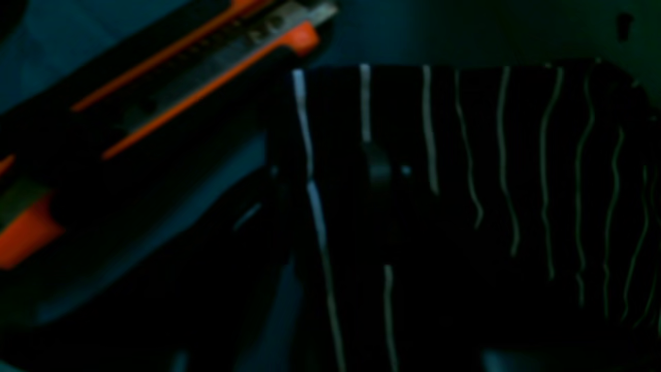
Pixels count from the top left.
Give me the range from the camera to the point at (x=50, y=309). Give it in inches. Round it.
4 inches
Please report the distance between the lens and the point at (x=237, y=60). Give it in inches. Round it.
4 inches
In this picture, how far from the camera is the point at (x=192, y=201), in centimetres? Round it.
11 centimetres
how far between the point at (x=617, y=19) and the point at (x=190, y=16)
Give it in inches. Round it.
9 inches
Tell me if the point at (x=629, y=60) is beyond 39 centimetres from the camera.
No
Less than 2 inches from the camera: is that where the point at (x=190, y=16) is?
No
